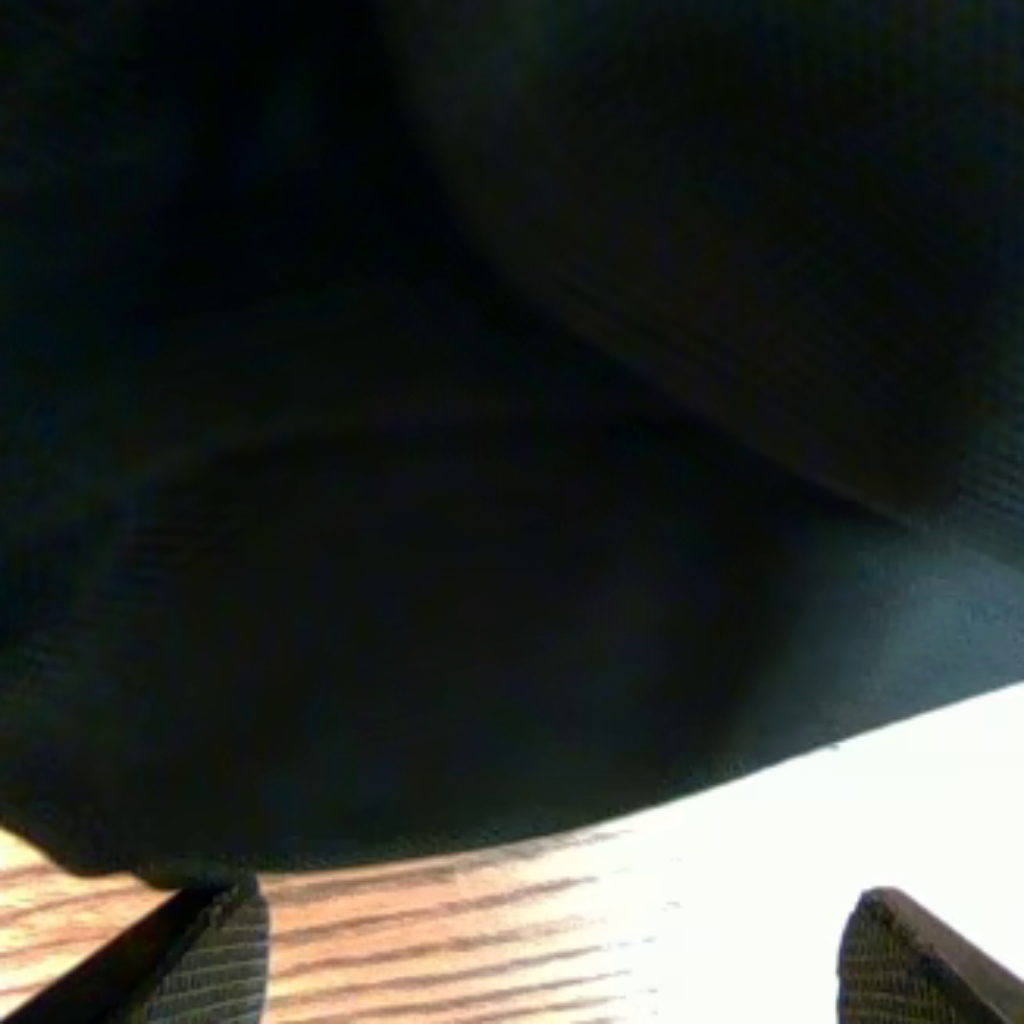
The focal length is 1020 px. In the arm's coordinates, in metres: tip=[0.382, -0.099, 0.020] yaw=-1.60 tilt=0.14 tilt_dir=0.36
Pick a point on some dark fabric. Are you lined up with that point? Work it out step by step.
Dark fabric: at (436, 418)
Spot straight below the gripper: (563, 801)
Error right in the picture ≈ -0.013 m
Error up in the picture ≈ 0.044 m
Picture right, in the arm's axes = (cos(yaw), sin(yaw)) = (cos(-1.60), sin(-1.60)) = (-0.029, -1.000)
Picture up, in the arm's axes = (-sin(yaw), cos(yaw)) = (1.000, -0.029)
Move = error right × picture right + error up × picture up = -0.013 × (-0.029, -1.000) + 0.044 × (1.000, -0.029) = (0.044, 0.012) m
New position = tip + move = (0.382, -0.099) + (0.044, 0.012) = (0.426, -0.087) m
Length of the move = √(0.044² + 0.012²) = 0.046 m
Lined up (within 0.02 m)? 0.046 ≥ 0.02, so no
